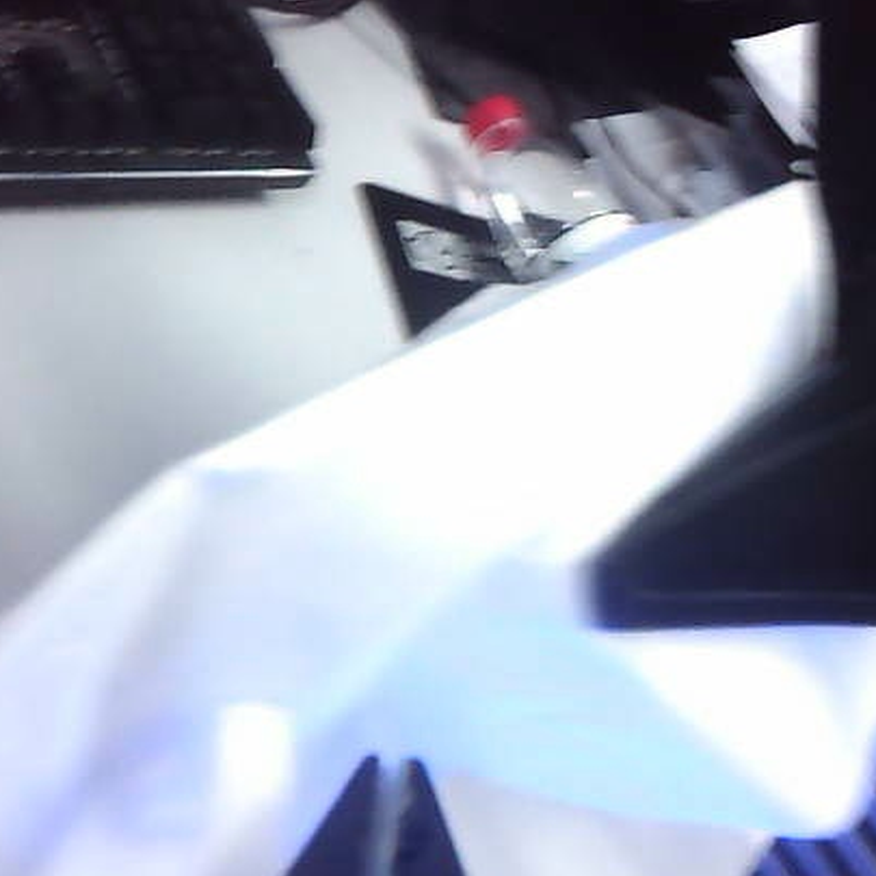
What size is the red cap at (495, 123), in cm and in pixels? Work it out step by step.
Actual size ~ 3.3 cm
Edge pixels: (466, 123), (528, 123)
Size in pixels = 528 - 466 = 62 px
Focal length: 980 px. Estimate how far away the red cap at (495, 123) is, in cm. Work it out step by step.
Depth = focal length * actual size / size in pixels = 980 * 3.3 / 62 = 52.2 cm
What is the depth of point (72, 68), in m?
0.347
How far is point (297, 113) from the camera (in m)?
0.404
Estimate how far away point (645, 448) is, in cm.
13.7
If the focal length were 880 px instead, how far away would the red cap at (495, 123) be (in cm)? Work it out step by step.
Depth = focal length * actual size / size in pixels = 880 * 3.3 / 62 = 46.8 cm
